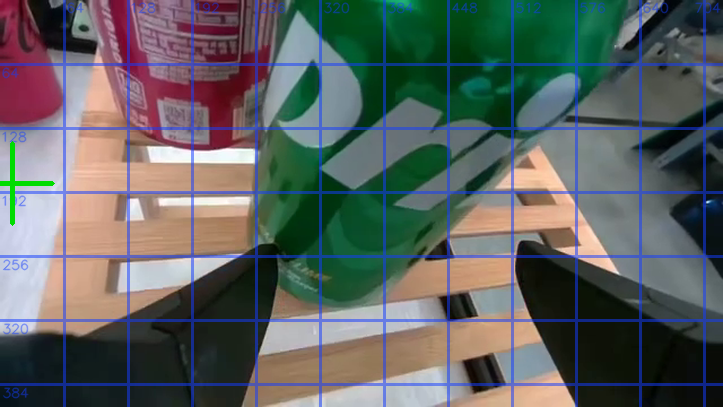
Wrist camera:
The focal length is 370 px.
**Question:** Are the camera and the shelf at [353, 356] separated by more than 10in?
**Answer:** No.

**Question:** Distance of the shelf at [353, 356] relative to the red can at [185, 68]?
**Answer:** roughly 4.3in

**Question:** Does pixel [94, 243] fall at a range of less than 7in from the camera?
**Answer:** Yes.

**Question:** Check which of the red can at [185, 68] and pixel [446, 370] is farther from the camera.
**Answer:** The more distant is pixel [446, 370].

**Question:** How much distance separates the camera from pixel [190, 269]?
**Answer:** Roughly 11.4in from the viewpoint.

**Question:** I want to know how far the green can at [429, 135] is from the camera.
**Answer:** 2.6in or so.

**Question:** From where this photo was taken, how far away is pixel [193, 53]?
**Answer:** Somewhere near 4.4in.

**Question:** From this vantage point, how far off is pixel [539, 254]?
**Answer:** 3.7in or so.

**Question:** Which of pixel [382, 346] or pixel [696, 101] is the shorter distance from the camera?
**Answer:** Pixel [382, 346], by the look of it.

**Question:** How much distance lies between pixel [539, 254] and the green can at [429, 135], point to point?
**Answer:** Close to 2.0in.

